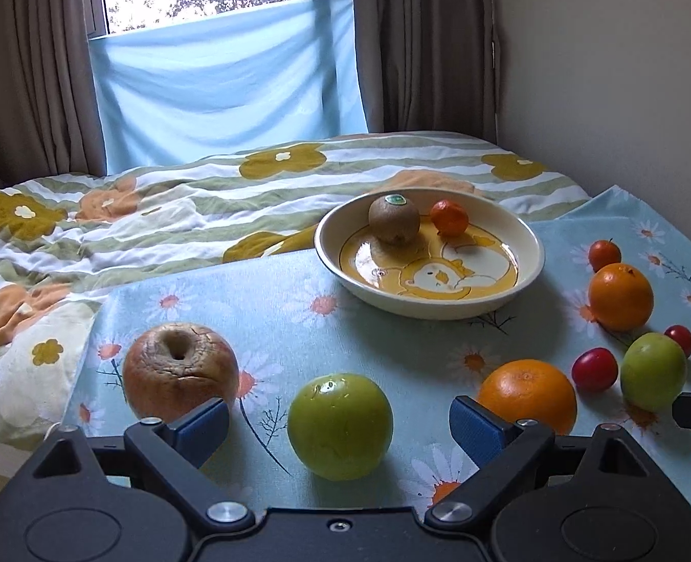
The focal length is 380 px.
[INFO] point-to-point distance the wrinkled red apple located at (180,373)–the orange located at (527,396) (cm): 18.1
[INFO] depth reading for the orange located at (527,396) (cm): 17.4
[INFO] the small tangerine located at (448,217) distance from viewpoint (cm): 35.5
[INFO] measured distance the small tangerine located at (448,217) to the green apple located at (339,426) (cm): 25.0
[INFO] camera range to the wrinkled red apple located at (180,373) (cm): 18.2
[INFO] Euclidean distance the spot at (74,156) to the kiwi located at (394,217) (cm): 153.2
